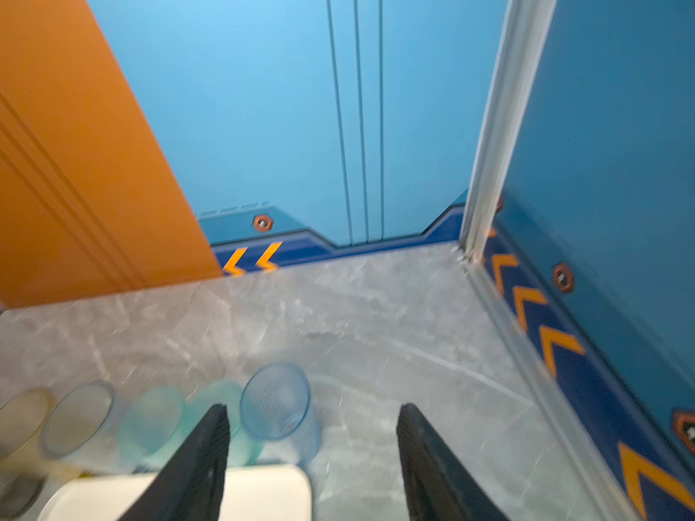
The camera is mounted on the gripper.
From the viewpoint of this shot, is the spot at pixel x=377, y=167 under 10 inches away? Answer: No.
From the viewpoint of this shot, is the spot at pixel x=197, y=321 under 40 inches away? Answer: Yes.
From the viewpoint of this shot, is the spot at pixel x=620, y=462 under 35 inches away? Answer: Yes.
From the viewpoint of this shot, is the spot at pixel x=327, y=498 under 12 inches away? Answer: No.
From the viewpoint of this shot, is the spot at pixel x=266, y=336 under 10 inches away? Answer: No.
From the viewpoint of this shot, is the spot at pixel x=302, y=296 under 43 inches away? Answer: Yes.
